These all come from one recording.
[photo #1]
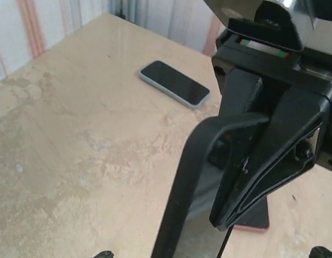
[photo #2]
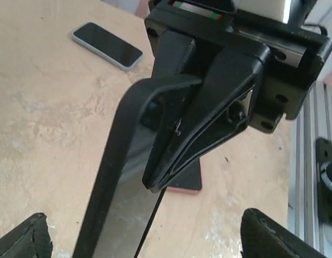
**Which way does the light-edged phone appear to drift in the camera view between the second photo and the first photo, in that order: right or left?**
right

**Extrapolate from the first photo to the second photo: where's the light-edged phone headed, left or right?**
left

